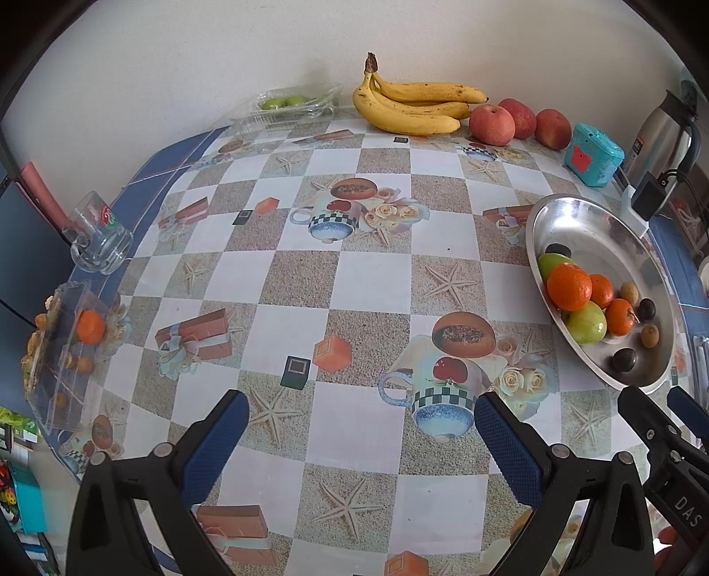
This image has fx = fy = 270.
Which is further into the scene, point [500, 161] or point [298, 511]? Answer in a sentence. Point [500, 161] sits farther back.
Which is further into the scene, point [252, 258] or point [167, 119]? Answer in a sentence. Point [167, 119] sits farther back.
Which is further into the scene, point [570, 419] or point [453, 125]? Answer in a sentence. Point [453, 125] sits farther back.
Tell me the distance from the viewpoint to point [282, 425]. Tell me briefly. Close to 18.6 centimetres.
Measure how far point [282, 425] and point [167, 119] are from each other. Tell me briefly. About 73.9 centimetres, straight-line.
